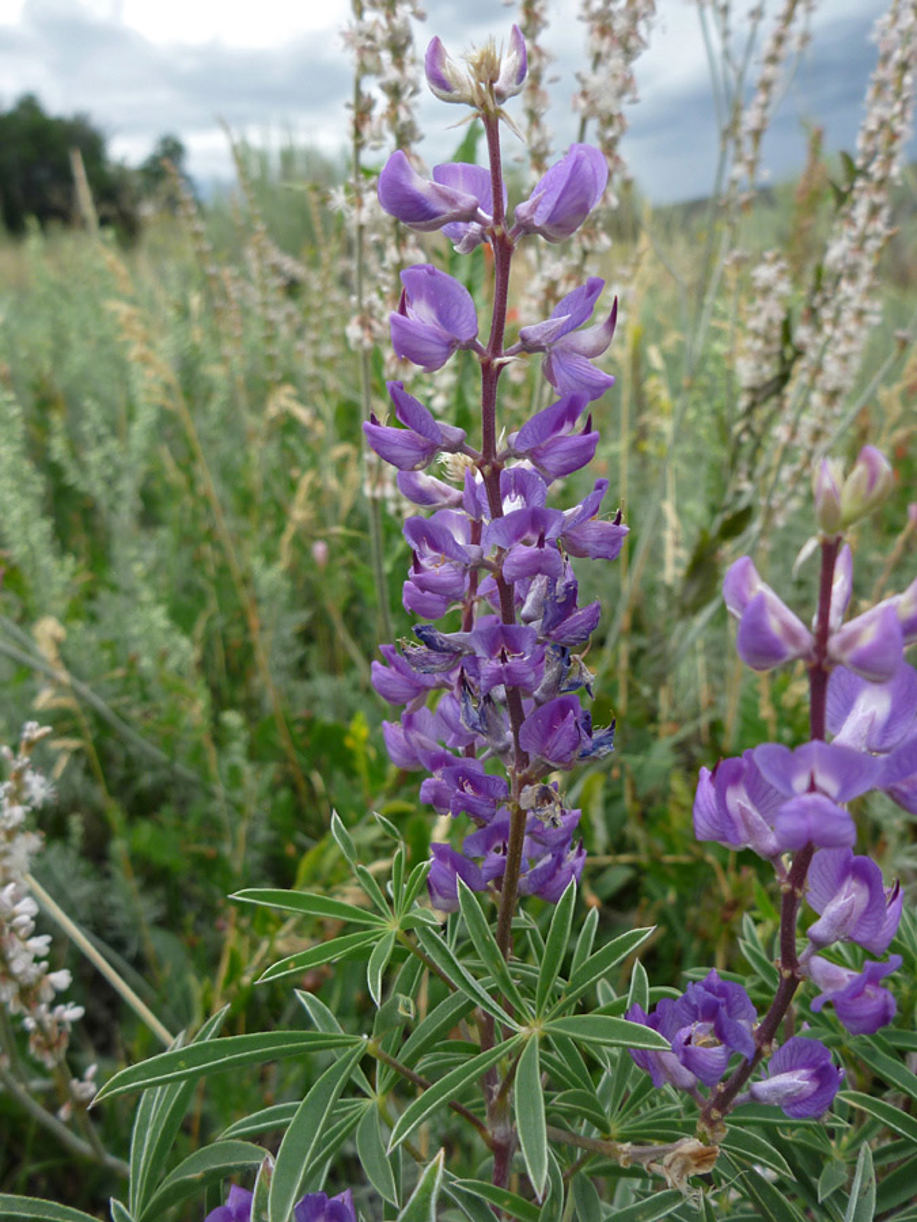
Operator: Which is farther out, the flower bud seen at 866,485 or the purple petal seen at 421,197?
Robot: the purple petal
Operator: Tell me: the reddish flower stem seen at 795,872 or the green stem seen at 98,960, which is nearer the camera?
Robot: the reddish flower stem
Operator: How wide is the purple petal seen at 421,197, so I know how far to open the claw?
Robot: 0.3 inches
Operator: Let me know the depth of the purple flower seen at 815,790.
Robot: 6.9 inches
Operator: Let me know the length of the purple petal seen at 421,197.
Robot: 0.7 inches
Operator: How long is the flower bud seen at 866,485, as best you can tell?
Robot: 0.4 inches
